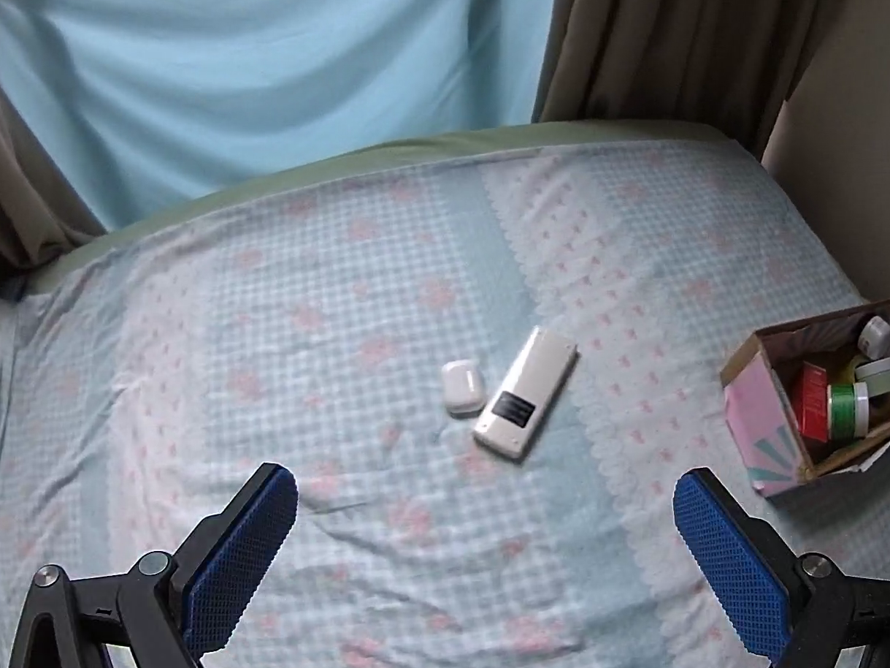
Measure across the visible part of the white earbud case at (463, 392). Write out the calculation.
True span: about 6.6 cm
Opposite edges: (458, 360), (468, 417)
Apparent span = sqrt((468 - 458)^2 + (417 - 360)^2) = 58 px
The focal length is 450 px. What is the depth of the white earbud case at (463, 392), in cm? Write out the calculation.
Depth = focal length * true span / apparent span = 450 * 6.6 / 58 = 51.2 cm
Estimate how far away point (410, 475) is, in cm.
45.3
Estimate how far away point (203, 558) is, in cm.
7.0
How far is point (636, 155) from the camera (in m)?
0.73
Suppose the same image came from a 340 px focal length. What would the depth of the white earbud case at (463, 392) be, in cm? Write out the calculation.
Depth = focal length * true span / apparent span = 340 * 6.6 / 58 = 38.7 cm
